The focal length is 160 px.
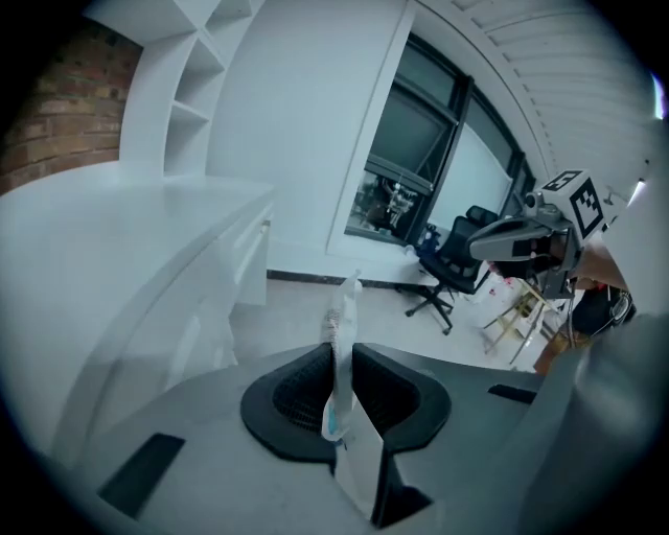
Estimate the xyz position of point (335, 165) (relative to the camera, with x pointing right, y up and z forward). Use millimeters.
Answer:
(-19, 639, 884)

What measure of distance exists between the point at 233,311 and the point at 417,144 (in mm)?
2052

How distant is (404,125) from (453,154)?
585 millimetres

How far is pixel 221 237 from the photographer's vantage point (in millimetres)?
165

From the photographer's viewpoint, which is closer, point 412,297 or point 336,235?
point 336,235

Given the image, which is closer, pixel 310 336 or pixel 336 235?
pixel 310 336

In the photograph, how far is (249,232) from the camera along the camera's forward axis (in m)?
0.300

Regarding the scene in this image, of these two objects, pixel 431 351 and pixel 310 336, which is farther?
pixel 431 351

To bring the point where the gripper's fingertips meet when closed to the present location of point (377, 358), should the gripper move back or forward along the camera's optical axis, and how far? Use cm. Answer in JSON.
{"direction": "back", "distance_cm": 2.9}

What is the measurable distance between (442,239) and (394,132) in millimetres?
1337

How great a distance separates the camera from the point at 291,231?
3.396 ft

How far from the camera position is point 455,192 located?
1474 millimetres

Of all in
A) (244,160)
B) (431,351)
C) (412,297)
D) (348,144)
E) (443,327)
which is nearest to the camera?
(244,160)

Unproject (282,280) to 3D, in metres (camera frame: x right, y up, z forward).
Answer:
(-0.434, -0.099, 1.202)

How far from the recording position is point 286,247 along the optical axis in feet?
3.547

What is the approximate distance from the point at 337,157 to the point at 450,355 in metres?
1.670

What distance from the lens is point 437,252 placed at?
5.043 feet

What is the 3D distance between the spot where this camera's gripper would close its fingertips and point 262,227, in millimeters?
449

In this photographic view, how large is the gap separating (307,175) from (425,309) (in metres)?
1.560

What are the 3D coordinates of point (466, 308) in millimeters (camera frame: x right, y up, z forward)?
(1706, -543, 1727)

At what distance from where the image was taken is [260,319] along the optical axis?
0.858 metres

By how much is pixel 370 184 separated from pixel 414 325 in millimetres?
1323

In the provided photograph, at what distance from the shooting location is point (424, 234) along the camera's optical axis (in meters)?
1.659

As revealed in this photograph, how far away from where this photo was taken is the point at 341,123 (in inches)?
29.57

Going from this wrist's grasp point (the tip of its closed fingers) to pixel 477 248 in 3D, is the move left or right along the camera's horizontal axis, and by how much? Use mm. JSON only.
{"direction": "right", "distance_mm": 165}

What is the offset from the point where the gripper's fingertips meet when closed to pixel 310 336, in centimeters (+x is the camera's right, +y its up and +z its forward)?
(-16.7, -35.3, 76.9)

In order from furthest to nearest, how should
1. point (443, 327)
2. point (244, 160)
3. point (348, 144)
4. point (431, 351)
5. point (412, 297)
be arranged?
point (412, 297)
point (443, 327)
point (431, 351)
point (348, 144)
point (244, 160)
